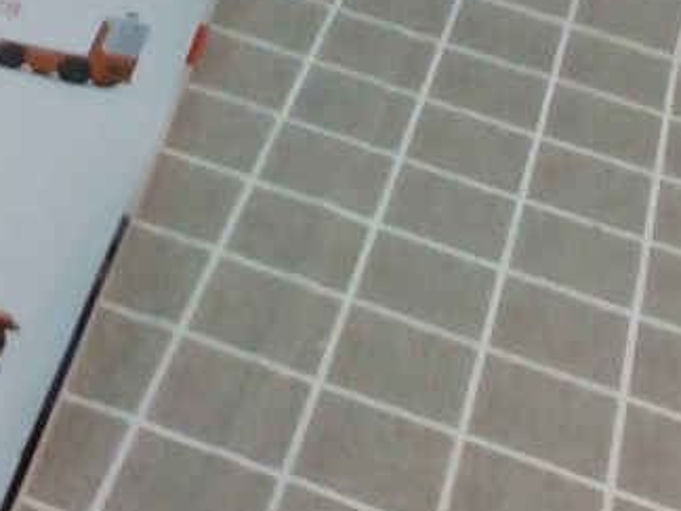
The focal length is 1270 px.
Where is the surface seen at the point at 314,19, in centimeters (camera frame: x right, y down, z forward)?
(-1.1, -9.8, 53.5)

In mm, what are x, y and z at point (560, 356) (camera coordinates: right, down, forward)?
(74, 35, 443)

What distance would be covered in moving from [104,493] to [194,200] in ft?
0.409

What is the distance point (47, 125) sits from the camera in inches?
18.12

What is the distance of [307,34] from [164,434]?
20.8 centimetres

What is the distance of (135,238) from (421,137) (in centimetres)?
12.8

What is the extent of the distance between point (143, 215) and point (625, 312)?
17.4cm

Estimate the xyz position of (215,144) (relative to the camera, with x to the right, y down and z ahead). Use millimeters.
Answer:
(-47, -42, 475)

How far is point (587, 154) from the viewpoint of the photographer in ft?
1.698

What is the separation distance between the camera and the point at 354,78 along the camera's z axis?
0.517 metres

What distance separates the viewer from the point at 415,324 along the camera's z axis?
1.438 feet

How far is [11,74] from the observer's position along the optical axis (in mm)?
473

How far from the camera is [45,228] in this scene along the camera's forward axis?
1.405 ft

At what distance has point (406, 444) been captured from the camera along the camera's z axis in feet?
1.327

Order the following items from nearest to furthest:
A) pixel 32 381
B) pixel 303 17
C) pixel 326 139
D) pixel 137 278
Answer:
pixel 32 381
pixel 137 278
pixel 326 139
pixel 303 17

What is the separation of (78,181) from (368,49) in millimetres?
147

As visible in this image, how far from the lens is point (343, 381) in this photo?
416 mm

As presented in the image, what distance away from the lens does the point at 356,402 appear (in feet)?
1.349

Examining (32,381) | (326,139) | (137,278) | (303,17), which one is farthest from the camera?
(303,17)

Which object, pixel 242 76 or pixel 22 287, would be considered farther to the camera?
pixel 242 76

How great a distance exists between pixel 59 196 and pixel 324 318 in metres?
0.102

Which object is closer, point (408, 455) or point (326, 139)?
point (408, 455)

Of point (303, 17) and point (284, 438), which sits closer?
point (284, 438)
